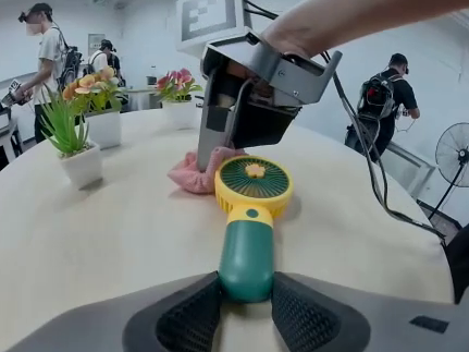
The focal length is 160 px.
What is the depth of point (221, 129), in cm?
15.5
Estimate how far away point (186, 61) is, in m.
2.633
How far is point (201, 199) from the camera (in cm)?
18.6
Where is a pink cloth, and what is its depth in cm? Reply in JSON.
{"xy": [186, 176], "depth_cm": 18.0}
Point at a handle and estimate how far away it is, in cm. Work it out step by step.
Location: (247, 270)
Endpoints: (222, 253), (273, 253)
Apparent size = 273 - 222 = 51 px
Real size: about 3.4 cm
Distance from the camera = focal length * real size / apparent size = 160 * 3.4 / 51 = 10.7 cm
